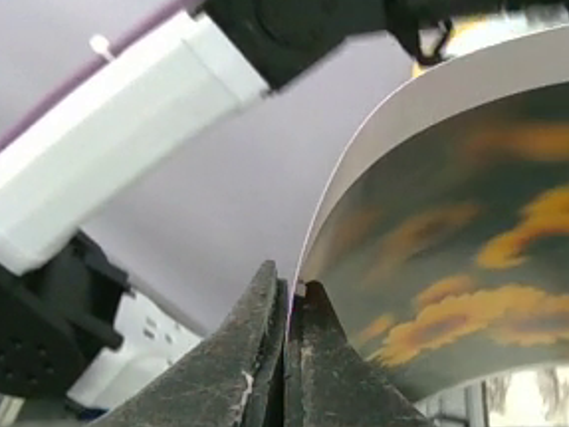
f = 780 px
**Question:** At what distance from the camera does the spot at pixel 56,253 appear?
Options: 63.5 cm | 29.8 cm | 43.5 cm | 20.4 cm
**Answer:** 43.5 cm

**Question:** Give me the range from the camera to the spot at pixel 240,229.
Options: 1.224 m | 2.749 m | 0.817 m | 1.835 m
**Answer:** 0.817 m

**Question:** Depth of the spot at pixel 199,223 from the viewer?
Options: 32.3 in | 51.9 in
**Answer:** 32.3 in

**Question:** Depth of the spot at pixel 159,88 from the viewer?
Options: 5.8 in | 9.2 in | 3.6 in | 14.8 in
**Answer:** 14.8 in

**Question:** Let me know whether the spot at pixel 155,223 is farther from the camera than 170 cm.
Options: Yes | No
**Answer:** No

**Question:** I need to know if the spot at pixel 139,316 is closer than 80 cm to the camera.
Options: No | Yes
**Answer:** Yes

